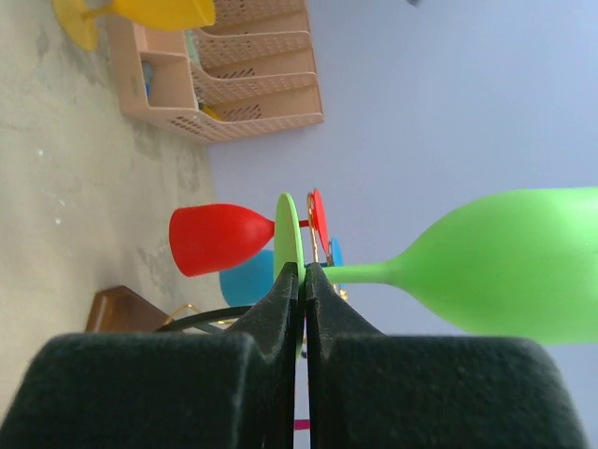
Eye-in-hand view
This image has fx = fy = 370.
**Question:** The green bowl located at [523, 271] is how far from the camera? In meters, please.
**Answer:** The green bowl located at [523, 271] sits about 0.149 m away.

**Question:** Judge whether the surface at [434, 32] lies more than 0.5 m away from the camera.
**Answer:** Yes.

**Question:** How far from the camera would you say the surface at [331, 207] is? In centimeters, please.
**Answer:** 82.4 cm from the camera.

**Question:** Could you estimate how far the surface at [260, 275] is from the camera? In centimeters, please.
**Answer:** It's 51.1 cm away.

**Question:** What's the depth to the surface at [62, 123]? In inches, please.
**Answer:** 15.9 in from the camera.

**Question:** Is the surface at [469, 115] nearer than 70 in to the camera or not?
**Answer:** Yes.

